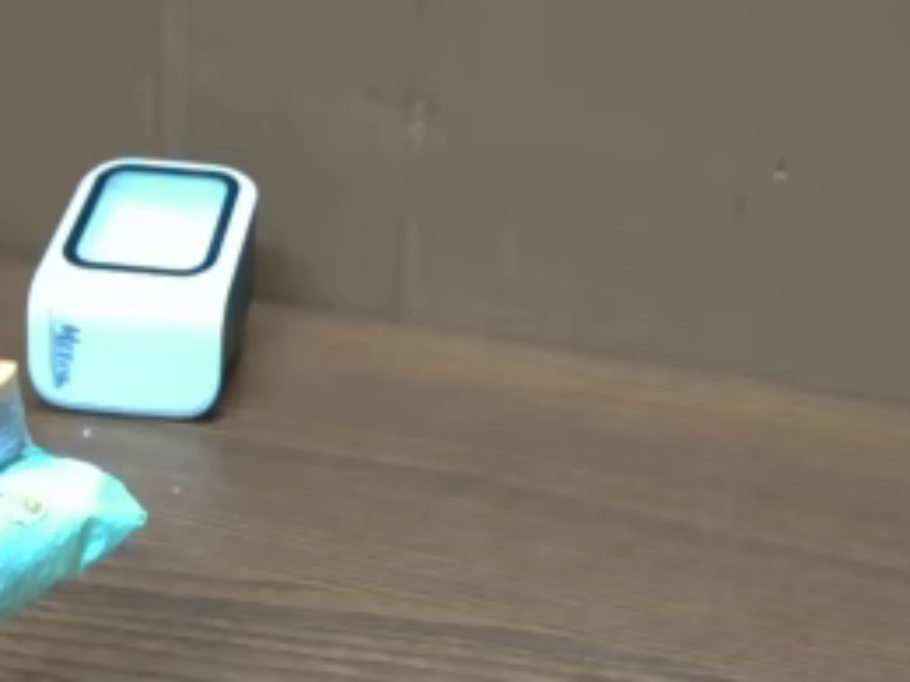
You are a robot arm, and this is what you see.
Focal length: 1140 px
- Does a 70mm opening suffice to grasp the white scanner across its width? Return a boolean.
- False
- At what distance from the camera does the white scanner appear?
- 508mm
